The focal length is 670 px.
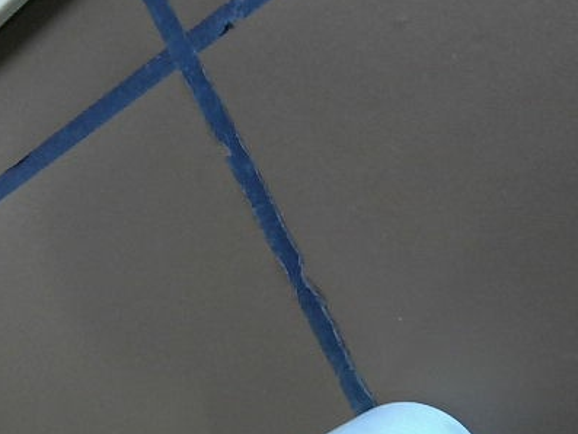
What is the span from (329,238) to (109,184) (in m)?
0.101

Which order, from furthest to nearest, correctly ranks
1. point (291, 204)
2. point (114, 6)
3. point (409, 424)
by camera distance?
point (114, 6) → point (291, 204) → point (409, 424)

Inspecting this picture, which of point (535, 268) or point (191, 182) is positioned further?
point (191, 182)

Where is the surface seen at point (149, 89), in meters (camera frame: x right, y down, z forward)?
(-0.057, -0.052, 0.283)

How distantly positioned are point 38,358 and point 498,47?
23.7 cm

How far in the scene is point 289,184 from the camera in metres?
0.261

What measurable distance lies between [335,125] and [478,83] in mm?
53

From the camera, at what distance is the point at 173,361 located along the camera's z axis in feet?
0.928

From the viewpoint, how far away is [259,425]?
0.269 metres

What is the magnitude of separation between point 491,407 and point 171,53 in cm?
18.5

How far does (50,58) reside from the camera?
301 mm

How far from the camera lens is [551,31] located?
22.5cm

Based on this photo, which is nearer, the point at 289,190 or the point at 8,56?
the point at 289,190

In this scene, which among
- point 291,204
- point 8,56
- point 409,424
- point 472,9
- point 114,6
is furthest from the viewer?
point 8,56

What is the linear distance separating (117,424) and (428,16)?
212 mm

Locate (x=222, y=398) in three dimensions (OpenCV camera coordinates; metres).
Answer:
(-0.028, 0.075, 0.275)

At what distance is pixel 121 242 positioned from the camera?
29.1 cm

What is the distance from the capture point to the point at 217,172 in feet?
0.895

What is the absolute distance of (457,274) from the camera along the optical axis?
0.238 meters

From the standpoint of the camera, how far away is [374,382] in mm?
251

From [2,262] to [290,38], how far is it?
17.0 centimetres

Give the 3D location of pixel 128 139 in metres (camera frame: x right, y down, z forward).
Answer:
(-0.067, -0.032, 0.288)

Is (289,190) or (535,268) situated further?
(289,190)
